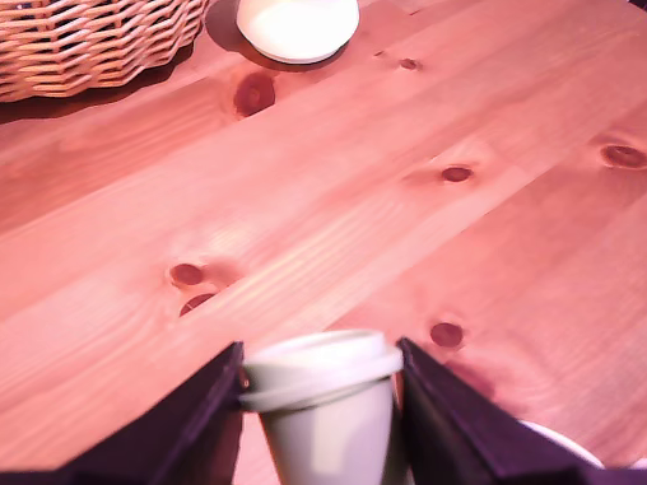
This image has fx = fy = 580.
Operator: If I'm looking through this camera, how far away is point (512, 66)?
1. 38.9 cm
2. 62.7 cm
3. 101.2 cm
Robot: 1
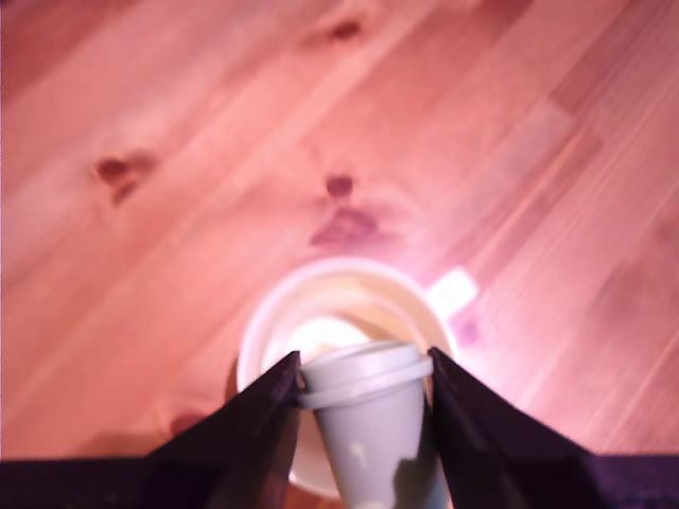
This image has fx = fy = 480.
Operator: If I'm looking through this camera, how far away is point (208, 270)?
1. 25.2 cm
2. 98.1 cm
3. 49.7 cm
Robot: 1
